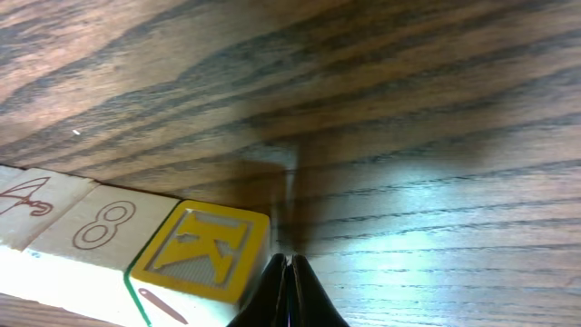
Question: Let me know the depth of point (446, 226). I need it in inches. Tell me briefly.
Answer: About 3.1 inches.

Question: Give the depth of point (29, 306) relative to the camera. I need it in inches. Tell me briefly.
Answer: The camera is 7.6 inches from point (29, 306).

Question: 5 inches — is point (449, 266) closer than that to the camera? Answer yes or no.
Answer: Yes

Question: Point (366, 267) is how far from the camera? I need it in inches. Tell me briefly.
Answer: Maybe 3.8 inches.

